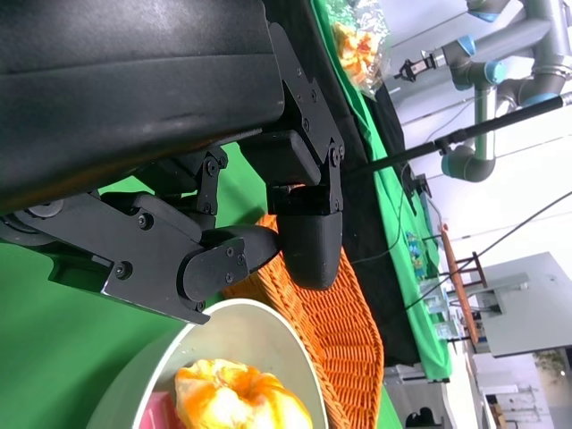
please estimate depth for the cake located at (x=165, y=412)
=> Estimated at 24 centimeters.
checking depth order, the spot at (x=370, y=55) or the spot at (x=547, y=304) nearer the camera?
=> the spot at (x=370, y=55)
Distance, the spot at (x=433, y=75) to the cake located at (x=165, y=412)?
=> Around 149 centimeters, point to point.
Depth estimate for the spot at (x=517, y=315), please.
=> Looks like 131 centimeters.
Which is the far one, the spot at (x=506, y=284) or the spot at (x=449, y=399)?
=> It would be the spot at (x=506, y=284).
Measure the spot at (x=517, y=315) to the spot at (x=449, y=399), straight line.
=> About 46 centimeters, straight-line.
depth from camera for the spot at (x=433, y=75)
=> Somewhere near 139 centimeters.
